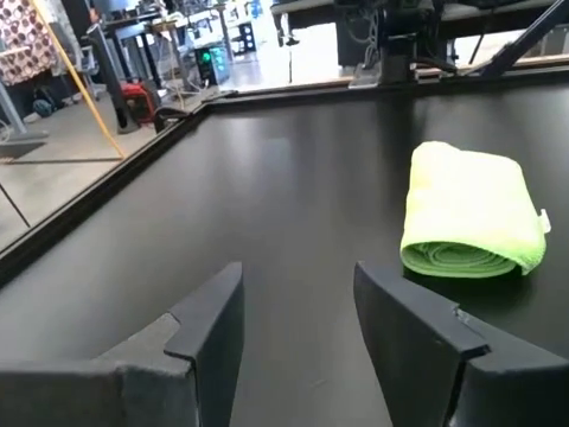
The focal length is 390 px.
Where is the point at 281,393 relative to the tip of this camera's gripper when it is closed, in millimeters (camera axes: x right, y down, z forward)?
(-6, 87, 117)

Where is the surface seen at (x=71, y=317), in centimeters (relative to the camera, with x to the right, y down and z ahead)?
(-17.8, 8.7, 30.9)

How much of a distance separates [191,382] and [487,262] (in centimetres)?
27.9

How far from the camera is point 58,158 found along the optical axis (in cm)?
296.3

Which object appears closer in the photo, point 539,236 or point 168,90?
point 539,236

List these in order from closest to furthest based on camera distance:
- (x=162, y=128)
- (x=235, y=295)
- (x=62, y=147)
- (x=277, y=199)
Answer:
(x=235, y=295) < (x=277, y=199) < (x=162, y=128) < (x=62, y=147)

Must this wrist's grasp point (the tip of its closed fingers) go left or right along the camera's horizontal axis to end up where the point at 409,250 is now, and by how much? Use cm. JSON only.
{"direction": "right", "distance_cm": 9.1}

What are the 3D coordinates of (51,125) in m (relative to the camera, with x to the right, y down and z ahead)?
(-2.528, -0.959, 4.011)

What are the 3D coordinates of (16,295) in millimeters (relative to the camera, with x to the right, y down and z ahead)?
(-254, 78, 345)

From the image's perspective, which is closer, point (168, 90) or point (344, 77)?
point (344, 77)

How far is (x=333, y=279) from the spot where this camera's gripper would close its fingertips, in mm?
205

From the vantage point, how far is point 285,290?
0.30 m

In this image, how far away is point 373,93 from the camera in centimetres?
68.9

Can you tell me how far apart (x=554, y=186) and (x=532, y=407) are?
15.96 inches

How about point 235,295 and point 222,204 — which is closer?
point 235,295

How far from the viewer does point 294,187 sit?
452 mm

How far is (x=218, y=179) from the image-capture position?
19.79 inches

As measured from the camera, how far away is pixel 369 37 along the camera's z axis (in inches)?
25.80

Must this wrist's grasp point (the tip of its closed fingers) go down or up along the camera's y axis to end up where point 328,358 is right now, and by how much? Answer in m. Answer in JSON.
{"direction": "down", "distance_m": 0.072}

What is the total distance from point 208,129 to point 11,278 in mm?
410

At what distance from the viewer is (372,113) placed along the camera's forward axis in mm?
629

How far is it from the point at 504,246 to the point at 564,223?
0.367 feet

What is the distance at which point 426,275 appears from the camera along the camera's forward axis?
0.972ft

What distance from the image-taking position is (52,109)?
4237mm

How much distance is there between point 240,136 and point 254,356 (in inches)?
17.46

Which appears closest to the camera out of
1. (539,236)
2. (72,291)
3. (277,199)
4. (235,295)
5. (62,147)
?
(235,295)

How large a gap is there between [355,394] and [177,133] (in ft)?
1.87
